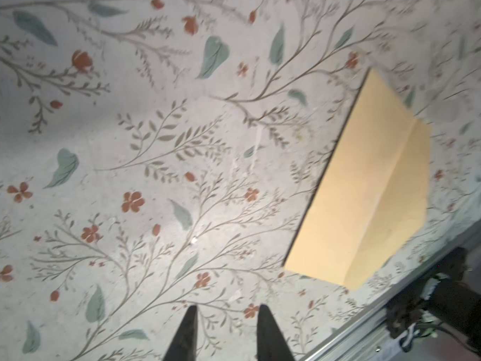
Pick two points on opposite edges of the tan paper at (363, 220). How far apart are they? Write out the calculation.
Physical size ~ 22.1 cm
Endpoints: (336, 283), (411, 112)
Apparent size = sqrt((411 - 336)**2 + (283 - 112)**2) = 187 px
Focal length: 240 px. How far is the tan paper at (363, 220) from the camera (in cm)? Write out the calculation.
Depth = focal length * physical size / apparent size = 240 * 22.1 / 187 = 28.4 cm
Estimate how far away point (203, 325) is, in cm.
23.6
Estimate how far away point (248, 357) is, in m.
0.27
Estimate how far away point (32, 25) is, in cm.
13.9
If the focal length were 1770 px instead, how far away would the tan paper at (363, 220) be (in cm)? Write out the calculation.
Depth = focal length * physical size / apparent size = 1770 * 22.1 / 187 = 209.2 cm
